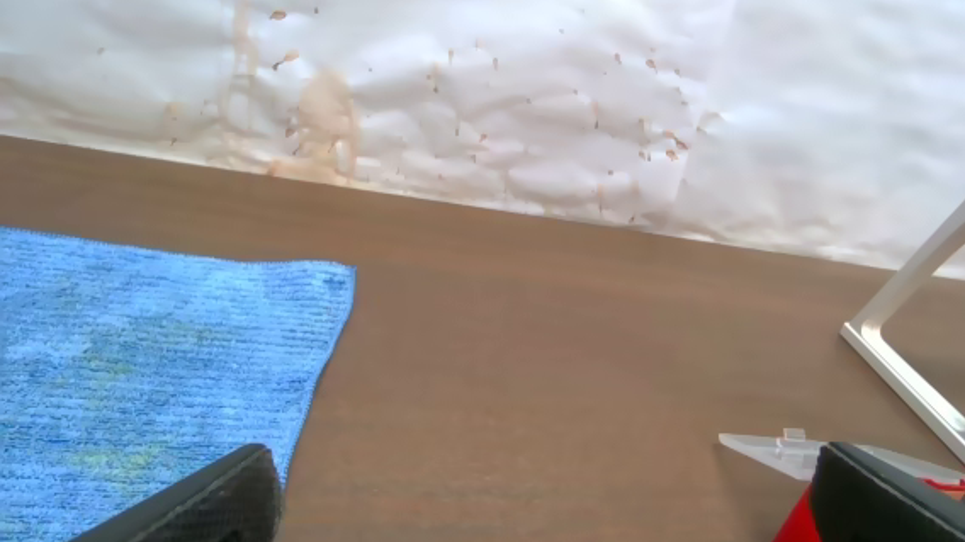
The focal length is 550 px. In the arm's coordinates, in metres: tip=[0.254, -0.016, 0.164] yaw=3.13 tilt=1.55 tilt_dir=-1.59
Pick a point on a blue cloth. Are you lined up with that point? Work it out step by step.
Blue cloth: at (167, 347)
Spot straight below the gripper: below the image
Gap right in the image ≈ -0.204 m
Gap up in the image ≈ 0.193 m
Image right, in the arm's axes = (cos(yaw), sin(yaw)) = (cos(3.13), sin(3.13)) = (-1.000, 0.012)
Image up, in the arm's axes = (-sin(yaw), cos(yaw)) = (-0.012, -1.000)
Move = gap right × image right + gap up × image up = -0.204 × (-1.000, 0.012) + 0.193 × (-0.012, -1.000) = (0.202, -0.195) m
Goal = tip + move = (0.254, -0.016) + (0.202, -0.195) = (0.456, -0.211) m
Length of the move = √(0.202² + (-0.195)²) = 0.281 m
Lined up (within 0.02 m)? 0.281 ≥ 0.02, so no
